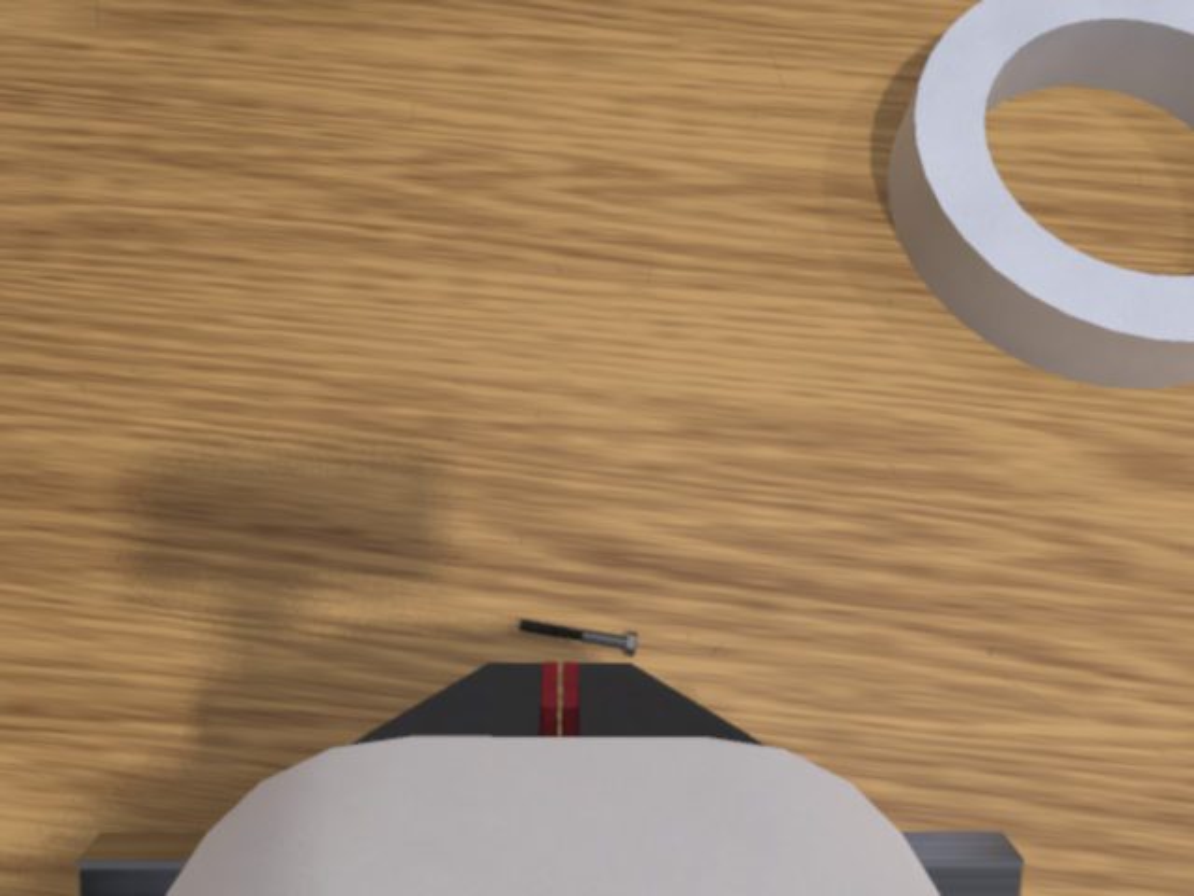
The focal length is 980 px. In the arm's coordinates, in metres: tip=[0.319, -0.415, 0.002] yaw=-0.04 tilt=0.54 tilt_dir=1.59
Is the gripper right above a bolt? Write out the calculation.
Bolt: pixel (583, 635)
Going straight down, the gripper lands at: (569, 741)
Offset right in the picture ≈ 0.003 m
Offset up in the picture ≈ 0.022 m
Picture right, in the arm's axes = (cos(yaw), sin(yaw)) = (cos(-0.04), sin(-0.04)) = (0.999, -0.040)
Picture up, in the arm's axes = (-sin(yaw), cos(yaw)) = (0.040, 0.999)
Move = offset right × picture right + offset up × picture up = 0.003 × (0.999, -0.040) + 0.022 × (0.040, 0.999) = (0.004, 0.022) m
New position = tip + move = (0.319, -0.415) + (0.004, 0.022) = (0.323, -0.393) m
Length of the move = √(0.004² + 0.022²) = 0.022 m
Lined up (within 0.02 m)? 0.022 ≥ 0.02, so no
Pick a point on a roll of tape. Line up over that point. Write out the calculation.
Roll of tape: pixel (989, 232)
Going straight down, the gripper lands at: (569, 741)
Offset right in the picture ≈ 0.096 m
Offset up in the picture ≈ 0.110 m
Picture right, in the arm's axes = (cos(yaw), sin(yaw)) = (cos(-0.04), sin(-0.04)) = (0.999, -0.040)
Picture up, in the arm's axes = (-sin(yaw), cos(yaw)) = (0.040, 0.999)
Move = offset right × picture right + offset up × picture up = 0.096 × (0.999, -0.040) + 0.110 × (0.040, 0.999) = (0.100, 0.106) m
New position = tip + move = (0.319, -0.415) + (0.100, 0.106) = (0.419, -0.309) m
Length of the move = √(0.100² + 0.106²) = 0.146 m
Lined up before moving (within 0.02 m)? 0.146 ≥ 0.02, so no
